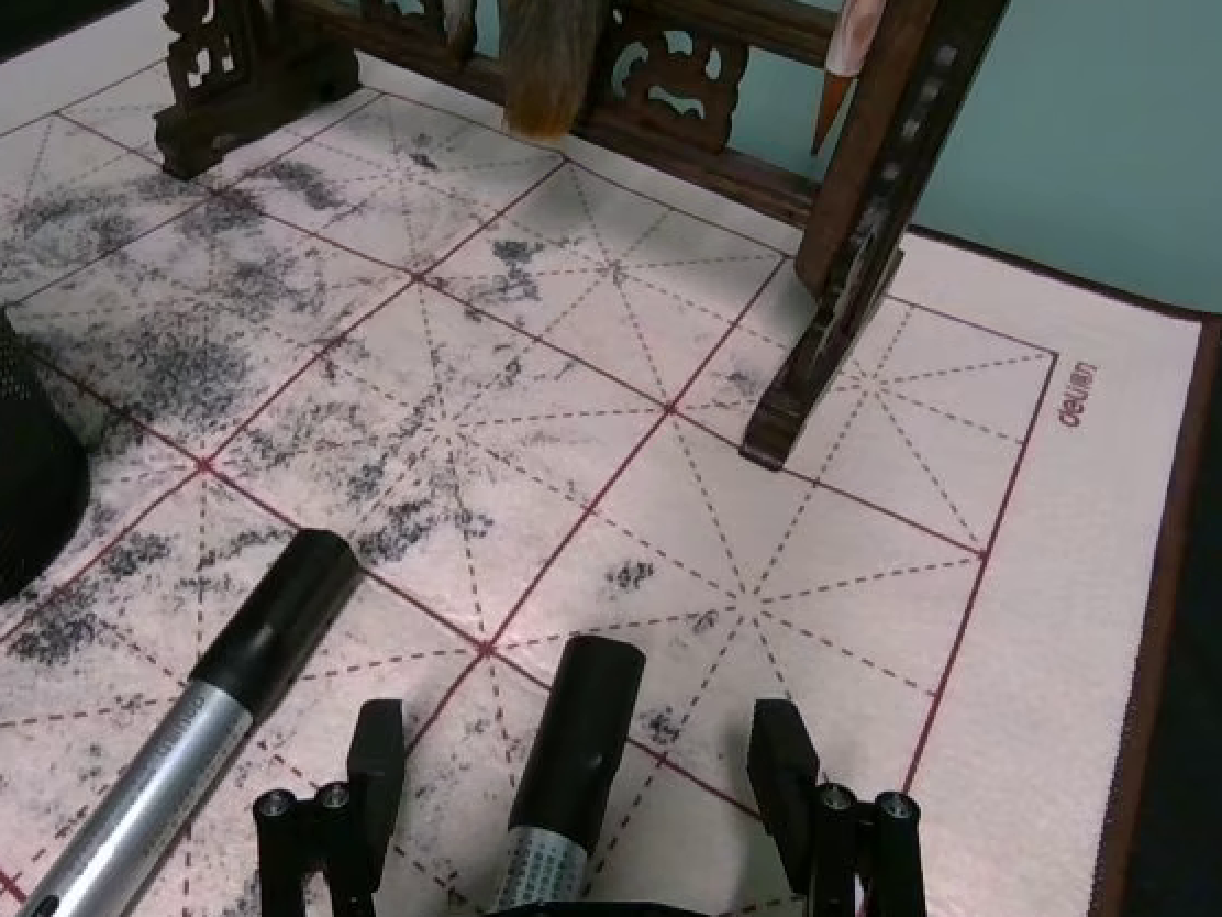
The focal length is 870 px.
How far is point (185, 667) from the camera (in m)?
0.208
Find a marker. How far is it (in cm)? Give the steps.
Position in the image: (247, 671)
Edges: (142, 748), (203, 792)
Apparent size = √((203 − 142)² + (792 − 748)²) = 75 px
Physical size ≈ 1.6 cm
Depth = focal length × physical size / apparent size = 870 × 1.6 / 75 = 18.6 cm
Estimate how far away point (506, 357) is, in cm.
27.9
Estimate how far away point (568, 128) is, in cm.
26.4
